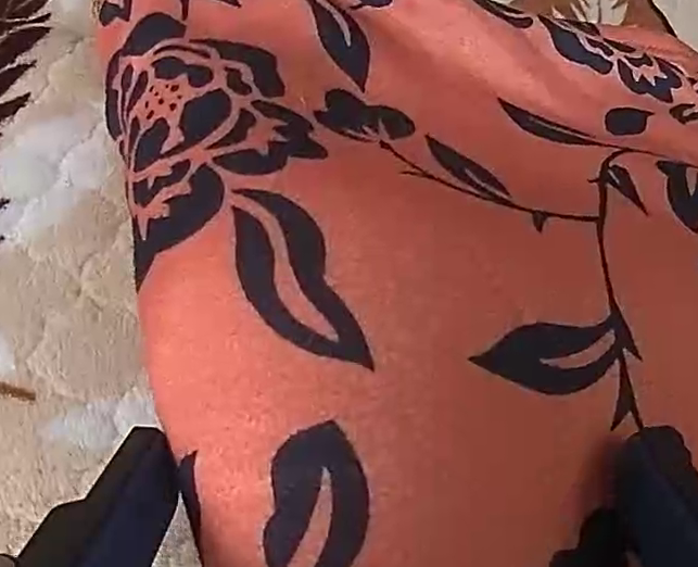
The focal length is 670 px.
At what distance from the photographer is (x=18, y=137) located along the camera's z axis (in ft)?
0.615

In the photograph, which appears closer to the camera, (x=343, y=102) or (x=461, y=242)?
(x=461, y=242)

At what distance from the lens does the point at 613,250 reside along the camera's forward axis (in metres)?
0.133

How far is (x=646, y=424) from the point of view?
0.111 metres

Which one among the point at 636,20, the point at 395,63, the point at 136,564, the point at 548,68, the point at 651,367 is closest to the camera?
the point at 136,564

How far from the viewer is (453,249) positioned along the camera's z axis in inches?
4.67

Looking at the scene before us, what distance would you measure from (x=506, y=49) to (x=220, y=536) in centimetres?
16.1

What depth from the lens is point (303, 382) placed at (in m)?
0.101

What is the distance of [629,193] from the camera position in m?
0.150

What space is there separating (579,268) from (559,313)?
0.047ft

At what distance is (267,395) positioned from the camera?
101 mm

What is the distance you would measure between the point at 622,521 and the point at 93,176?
166mm

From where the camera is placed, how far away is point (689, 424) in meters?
0.114

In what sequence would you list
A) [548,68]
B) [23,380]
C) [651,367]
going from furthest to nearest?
[548,68], [23,380], [651,367]

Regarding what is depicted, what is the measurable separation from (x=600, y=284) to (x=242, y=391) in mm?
72

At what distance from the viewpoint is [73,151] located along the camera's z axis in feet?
0.622

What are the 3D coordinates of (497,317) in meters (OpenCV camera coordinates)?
(0.025, 0.006, 0.111)

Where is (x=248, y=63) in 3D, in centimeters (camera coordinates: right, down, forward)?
(-2.4, -5.0, 14.6)

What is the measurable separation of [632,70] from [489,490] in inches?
6.80

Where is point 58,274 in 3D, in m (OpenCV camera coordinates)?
(-0.078, -0.002, 0.167)

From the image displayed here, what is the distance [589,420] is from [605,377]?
0.010 m

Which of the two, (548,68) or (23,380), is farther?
(548,68)

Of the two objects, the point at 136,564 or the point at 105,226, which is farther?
the point at 105,226
